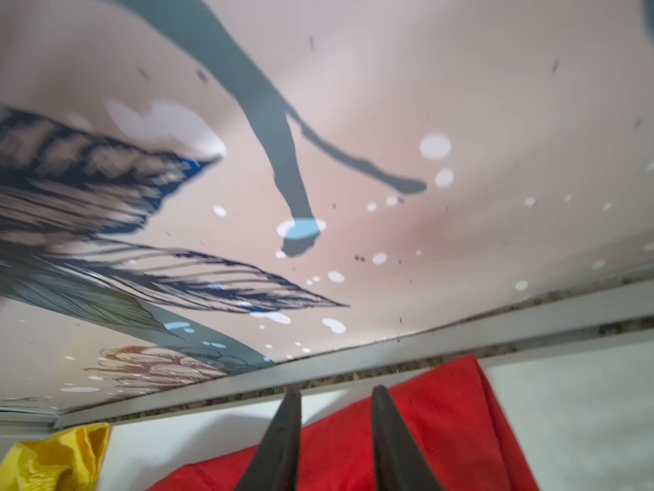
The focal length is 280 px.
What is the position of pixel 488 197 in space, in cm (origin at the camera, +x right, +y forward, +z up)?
(8.9, 14.8, 2.5)

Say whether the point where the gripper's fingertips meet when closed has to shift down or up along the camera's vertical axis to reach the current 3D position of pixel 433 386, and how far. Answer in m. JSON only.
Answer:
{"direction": "down", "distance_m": 0.048}

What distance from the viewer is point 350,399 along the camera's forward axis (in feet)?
0.83

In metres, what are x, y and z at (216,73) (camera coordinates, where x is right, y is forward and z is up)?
(-0.040, 0.102, 0.059)

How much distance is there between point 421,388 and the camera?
0.20m

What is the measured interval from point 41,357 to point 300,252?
38.7 cm

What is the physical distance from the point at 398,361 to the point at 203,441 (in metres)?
0.25

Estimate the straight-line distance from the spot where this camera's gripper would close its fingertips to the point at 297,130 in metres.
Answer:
0.10

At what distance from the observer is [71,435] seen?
0.43 meters

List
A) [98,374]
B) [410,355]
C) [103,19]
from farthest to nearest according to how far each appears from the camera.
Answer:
[98,374] → [410,355] → [103,19]

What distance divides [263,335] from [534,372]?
0.24 m

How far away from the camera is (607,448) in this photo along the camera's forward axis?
0.15 metres

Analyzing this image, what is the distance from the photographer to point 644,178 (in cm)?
13.5

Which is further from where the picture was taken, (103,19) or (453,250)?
(453,250)

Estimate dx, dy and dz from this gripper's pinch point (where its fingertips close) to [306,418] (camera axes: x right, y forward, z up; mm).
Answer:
(-21, 175, -107)

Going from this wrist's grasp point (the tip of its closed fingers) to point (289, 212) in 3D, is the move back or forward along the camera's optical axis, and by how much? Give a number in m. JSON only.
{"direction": "forward", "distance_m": 0.065}

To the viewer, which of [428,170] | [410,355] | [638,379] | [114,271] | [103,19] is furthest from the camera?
[410,355]

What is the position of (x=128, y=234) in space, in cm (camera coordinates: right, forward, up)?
(-12.3, 17.6, 0.6)

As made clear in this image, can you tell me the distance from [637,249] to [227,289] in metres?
0.30

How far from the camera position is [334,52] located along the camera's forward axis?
9.6 centimetres

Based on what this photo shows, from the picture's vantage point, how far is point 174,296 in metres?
0.24

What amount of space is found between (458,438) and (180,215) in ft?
0.72

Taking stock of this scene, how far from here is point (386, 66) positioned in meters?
0.10

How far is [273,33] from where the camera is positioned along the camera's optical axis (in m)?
0.09

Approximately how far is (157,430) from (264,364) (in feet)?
0.59

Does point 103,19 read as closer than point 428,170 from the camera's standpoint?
Yes

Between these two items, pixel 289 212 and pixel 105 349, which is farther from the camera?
pixel 105 349
